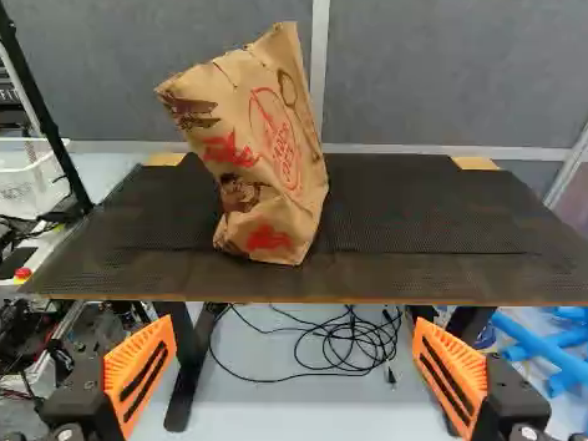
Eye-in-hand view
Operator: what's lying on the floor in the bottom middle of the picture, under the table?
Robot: It's a loose tangle of black cable.
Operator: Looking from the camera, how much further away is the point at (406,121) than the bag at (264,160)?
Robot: Roughly 54.3 cm.
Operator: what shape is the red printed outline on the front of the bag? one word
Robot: oval
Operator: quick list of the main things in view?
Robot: paper bag, table, black mat, cables, orange gripper fingers
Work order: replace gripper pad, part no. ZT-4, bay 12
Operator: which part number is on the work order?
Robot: ZT-4
